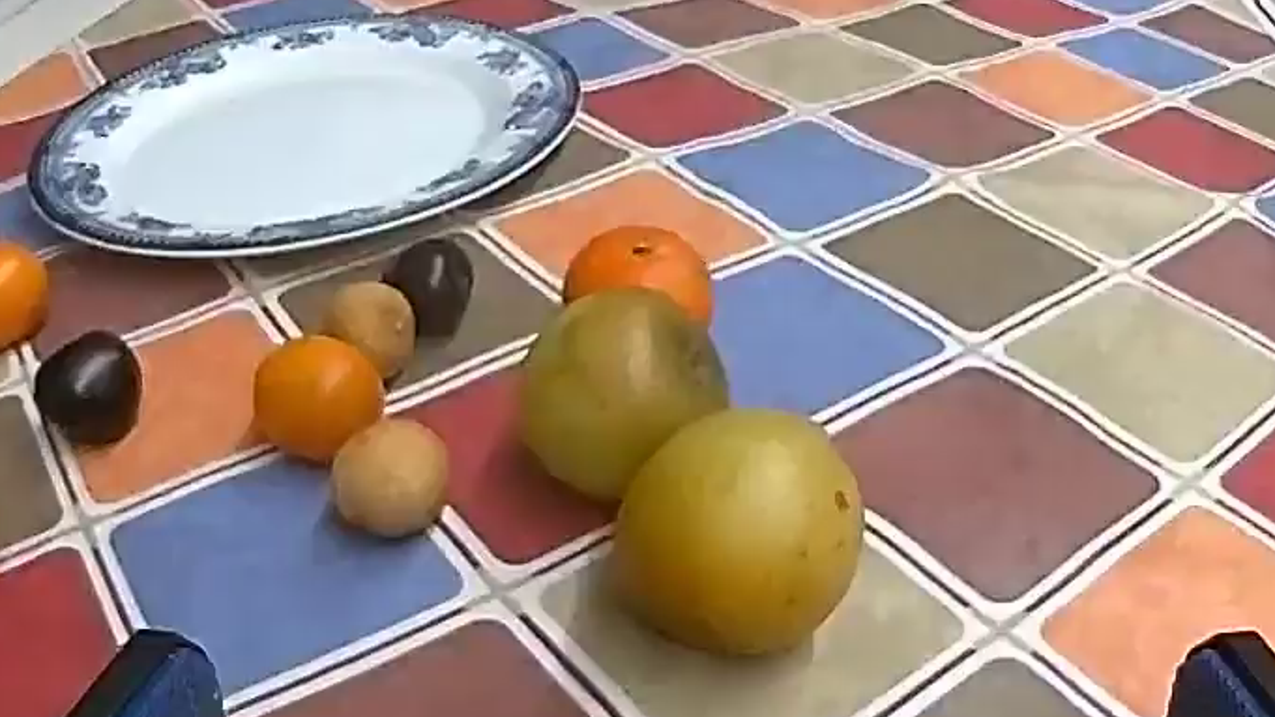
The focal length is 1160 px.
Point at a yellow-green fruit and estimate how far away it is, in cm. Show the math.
Position in the image: (746, 515)
Endpoints: (713, 651), (766, 410)
Span in the image = sqrt((766 - 713)^2 + (651 - 410)^2) = 247 px
Real span ≈ 4.7 cm
Depth = focal length * real span / span in the image = 1160 * 4.7 / 247 = 22.1 cm
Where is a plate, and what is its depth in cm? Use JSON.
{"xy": [298, 135], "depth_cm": 43.2}
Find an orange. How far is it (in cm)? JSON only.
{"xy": [319, 390], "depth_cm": 26.5}
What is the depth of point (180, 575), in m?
0.24
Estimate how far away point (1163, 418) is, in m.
0.29
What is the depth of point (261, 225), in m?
0.36
